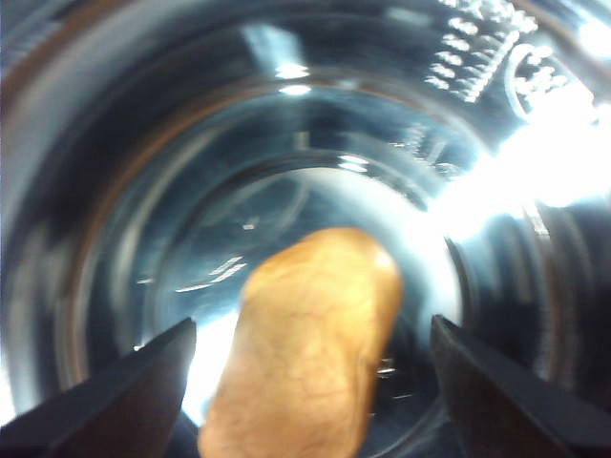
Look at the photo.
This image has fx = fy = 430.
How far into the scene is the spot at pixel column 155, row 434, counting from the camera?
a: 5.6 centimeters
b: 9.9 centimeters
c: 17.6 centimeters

b: 9.9 centimeters

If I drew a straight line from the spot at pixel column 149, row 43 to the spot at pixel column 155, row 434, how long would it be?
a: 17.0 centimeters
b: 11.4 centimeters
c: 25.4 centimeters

b: 11.4 centimeters

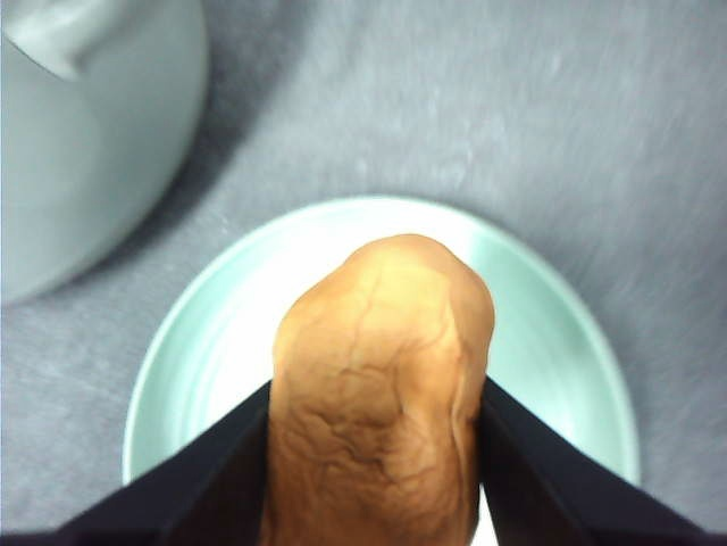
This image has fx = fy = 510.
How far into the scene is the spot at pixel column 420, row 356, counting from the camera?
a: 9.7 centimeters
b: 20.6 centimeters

a: 9.7 centimeters

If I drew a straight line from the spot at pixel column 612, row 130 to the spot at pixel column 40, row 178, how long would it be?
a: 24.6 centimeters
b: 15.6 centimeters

a: 24.6 centimeters

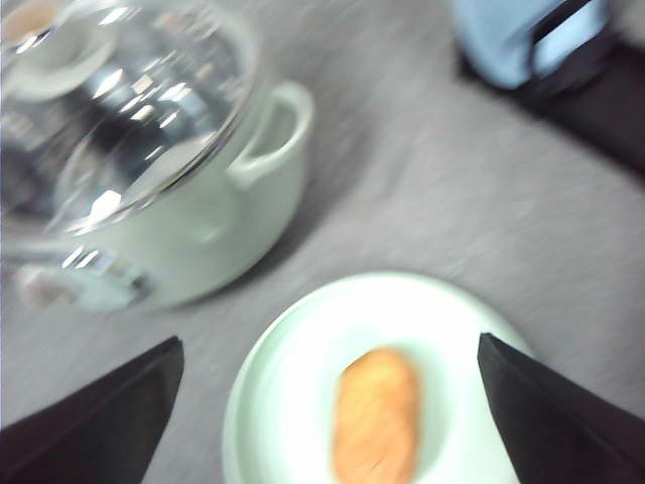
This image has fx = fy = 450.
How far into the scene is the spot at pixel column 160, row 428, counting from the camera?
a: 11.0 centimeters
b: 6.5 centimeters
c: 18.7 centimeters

a: 11.0 centimeters

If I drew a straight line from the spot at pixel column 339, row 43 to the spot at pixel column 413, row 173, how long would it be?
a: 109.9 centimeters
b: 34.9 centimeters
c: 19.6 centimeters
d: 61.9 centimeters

c: 19.6 centimeters

